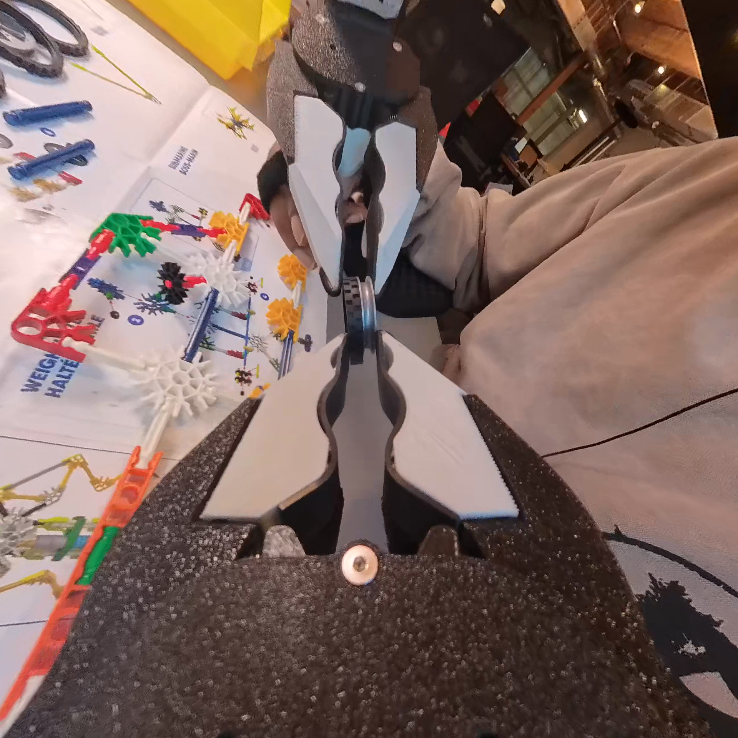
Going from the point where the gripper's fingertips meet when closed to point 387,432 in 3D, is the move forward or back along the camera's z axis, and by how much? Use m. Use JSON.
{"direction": "forward", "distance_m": 0.084}

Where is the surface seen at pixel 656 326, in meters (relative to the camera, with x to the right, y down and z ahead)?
(0.207, -0.031, 0.223)

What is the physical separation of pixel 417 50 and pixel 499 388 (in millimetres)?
1293

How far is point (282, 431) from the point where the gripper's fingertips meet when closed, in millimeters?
79

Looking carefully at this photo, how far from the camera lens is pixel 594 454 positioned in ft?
0.73

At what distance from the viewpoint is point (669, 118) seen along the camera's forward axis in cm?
401.6

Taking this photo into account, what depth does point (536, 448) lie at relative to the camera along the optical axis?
0.785ft

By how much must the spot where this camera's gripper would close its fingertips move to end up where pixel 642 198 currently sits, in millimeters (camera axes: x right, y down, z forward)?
(241, -136, 119)

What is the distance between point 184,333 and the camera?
0.17 metres

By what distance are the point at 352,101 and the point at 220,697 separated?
22.8 centimetres

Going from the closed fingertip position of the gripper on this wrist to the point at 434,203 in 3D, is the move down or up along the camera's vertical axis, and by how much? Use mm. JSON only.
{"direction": "up", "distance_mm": 152}

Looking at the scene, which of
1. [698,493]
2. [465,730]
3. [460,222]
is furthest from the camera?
[460,222]

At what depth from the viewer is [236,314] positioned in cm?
20.2

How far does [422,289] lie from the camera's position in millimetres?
354

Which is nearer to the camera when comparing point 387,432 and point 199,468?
point 199,468

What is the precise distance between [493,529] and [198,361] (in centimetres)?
15.4

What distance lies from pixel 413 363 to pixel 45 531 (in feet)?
0.46

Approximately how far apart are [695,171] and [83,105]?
45.1 centimetres

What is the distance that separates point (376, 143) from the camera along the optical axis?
0.16 metres

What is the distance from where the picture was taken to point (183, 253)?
199mm

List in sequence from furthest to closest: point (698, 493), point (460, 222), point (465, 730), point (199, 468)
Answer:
1. point (460, 222)
2. point (698, 493)
3. point (199, 468)
4. point (465, 730)

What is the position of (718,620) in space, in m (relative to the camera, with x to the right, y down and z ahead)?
(0.176, 0.127, 0.156)

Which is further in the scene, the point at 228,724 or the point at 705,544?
the point at 705,544

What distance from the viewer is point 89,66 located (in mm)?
225

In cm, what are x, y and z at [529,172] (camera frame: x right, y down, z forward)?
(219.9, -269.4, 424.3)

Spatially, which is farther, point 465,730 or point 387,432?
point 387,432

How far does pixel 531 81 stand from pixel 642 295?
262.13 inches
